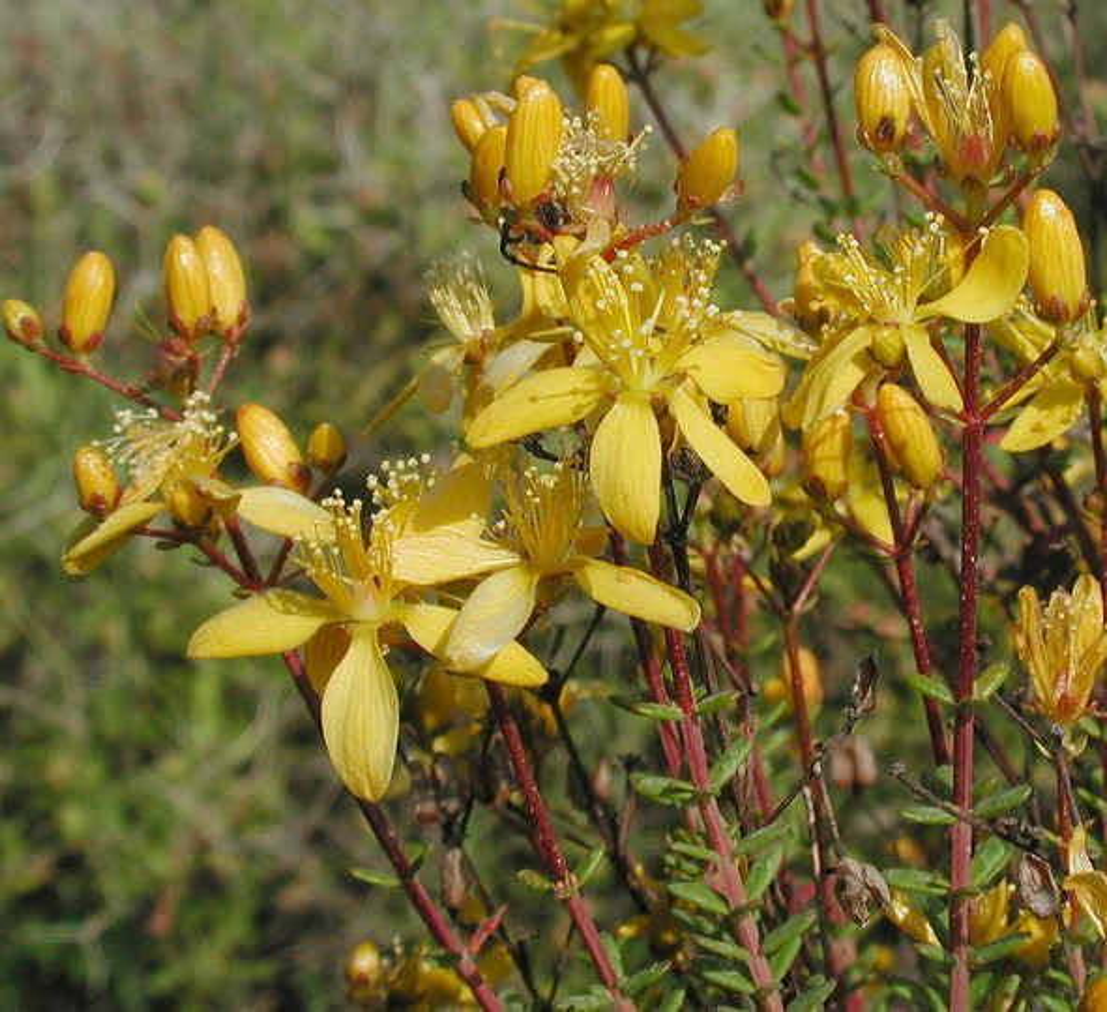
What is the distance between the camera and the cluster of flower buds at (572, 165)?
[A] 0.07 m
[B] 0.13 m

B

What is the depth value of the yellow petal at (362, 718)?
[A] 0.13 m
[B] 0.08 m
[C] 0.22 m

A

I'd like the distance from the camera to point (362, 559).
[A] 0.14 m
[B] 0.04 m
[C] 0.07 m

A

